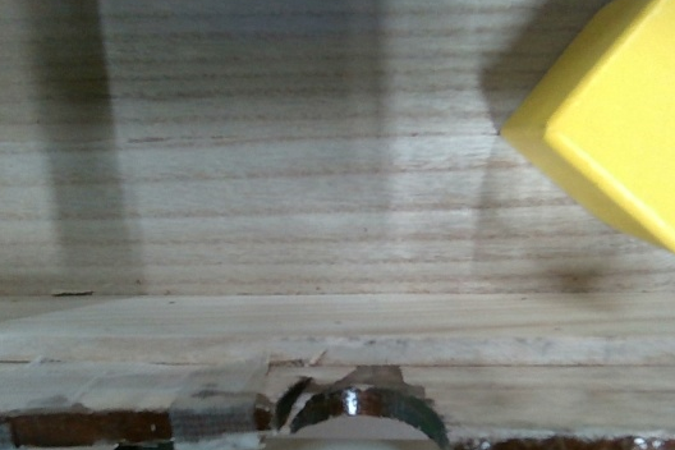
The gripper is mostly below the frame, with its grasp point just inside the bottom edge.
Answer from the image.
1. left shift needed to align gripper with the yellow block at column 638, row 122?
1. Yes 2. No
2.
